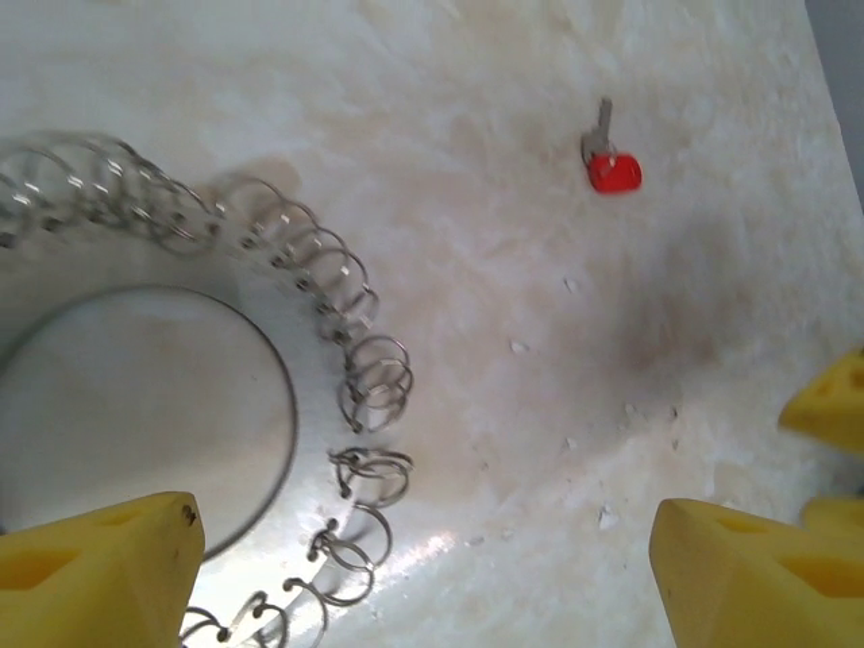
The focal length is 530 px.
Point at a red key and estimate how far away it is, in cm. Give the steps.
Pixel: (613, 172)
Opposite edges: (613, 152), (617, 191)
Size in pixels = √((617 - 613)² + (191 - 152)²) = 39 px
Actual size ≈ 2.2 cm
Distance from the camera = focal length × actual size / size in pixels = 530 × 2.2 / 39 = 29.9 cm
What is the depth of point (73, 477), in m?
0.15
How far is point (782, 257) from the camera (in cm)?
40.4
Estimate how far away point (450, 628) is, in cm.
20.4
